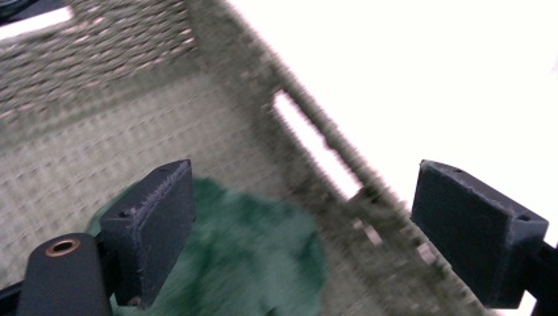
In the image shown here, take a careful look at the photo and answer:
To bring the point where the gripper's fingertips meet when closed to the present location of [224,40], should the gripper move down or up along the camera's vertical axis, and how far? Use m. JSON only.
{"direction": "up", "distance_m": 0.102}

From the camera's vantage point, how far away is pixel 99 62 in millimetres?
259

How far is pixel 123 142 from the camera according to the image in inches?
9.94

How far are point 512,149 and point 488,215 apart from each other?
0.964 ft

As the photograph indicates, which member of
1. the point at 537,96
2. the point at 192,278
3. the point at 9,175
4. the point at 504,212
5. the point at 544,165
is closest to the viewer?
the point at 504,212

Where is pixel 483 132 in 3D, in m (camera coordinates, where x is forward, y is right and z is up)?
(0.298, 0.215, 0.027)

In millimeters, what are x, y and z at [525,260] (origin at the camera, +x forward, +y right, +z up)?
(65, 56, -23)

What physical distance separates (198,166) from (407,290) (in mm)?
182

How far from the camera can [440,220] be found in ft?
0.282

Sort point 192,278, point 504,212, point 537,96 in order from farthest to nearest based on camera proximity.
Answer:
point 537,96
point 192,278
point 504,212

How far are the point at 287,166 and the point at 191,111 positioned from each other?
0.111m

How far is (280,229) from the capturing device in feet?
0.743

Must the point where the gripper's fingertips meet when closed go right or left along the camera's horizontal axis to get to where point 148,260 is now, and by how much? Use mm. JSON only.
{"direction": "left", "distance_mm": 42}

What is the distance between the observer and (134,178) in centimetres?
23.9

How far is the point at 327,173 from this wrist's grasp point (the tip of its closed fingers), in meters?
0.075

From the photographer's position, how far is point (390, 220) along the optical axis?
0.150 m

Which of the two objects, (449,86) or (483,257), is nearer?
(483,257)

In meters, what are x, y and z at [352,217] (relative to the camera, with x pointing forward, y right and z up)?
(0.183, 0.047, -0.038)

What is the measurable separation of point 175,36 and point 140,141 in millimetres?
111

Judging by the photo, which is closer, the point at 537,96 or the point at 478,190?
the point at 478,190

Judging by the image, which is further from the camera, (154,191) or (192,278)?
(192,278)

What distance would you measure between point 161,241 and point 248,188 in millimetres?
167

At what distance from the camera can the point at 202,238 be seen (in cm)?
21.2

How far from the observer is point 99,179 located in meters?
0.236

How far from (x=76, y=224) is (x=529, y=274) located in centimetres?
26.5

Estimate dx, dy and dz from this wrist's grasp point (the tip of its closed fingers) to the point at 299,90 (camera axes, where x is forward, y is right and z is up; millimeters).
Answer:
(60, 3, 49)

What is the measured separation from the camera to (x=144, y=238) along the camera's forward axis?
6.8 centimetres
